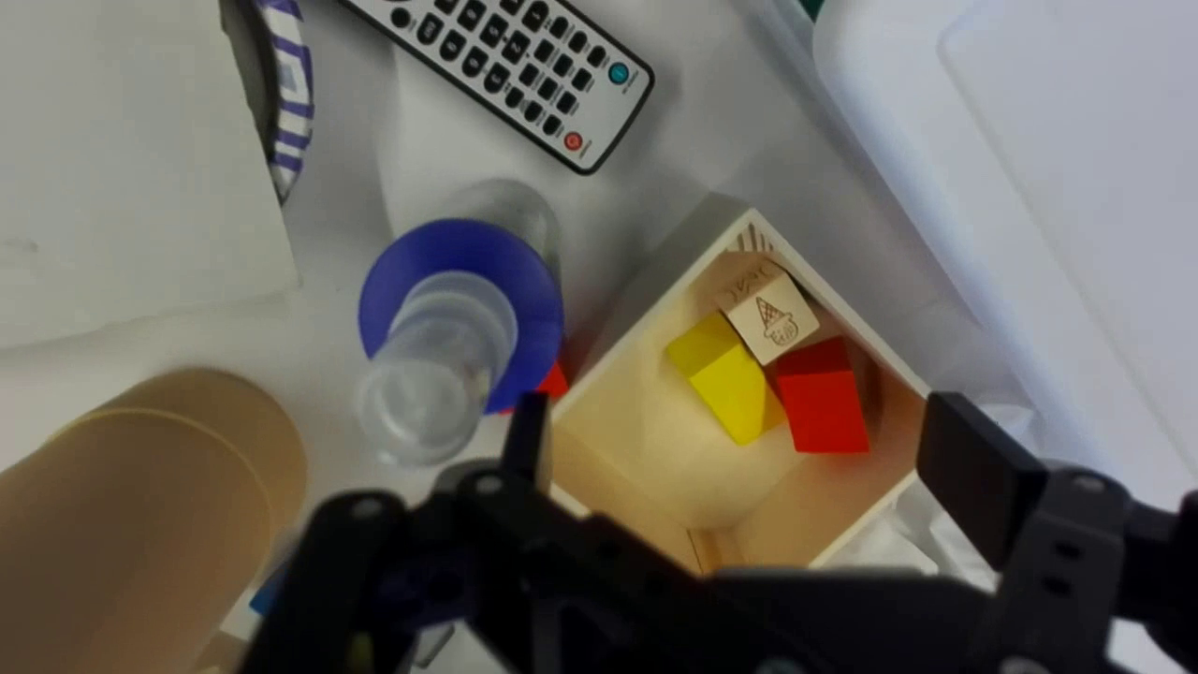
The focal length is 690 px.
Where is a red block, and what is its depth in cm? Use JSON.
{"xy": [827, 402], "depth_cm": 29.5}
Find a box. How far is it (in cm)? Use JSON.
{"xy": [693, 468], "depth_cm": 33.5}
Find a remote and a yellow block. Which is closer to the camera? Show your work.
Remote: at (525, 74), depth ≈ 25.3 cm
Yellow block: at (735, 388), depth ≈ 30.0 cm
Depths: 25.3 < 30.0
Closer: remote
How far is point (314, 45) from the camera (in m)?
0.27
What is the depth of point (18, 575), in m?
0.18
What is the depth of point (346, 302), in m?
0.30
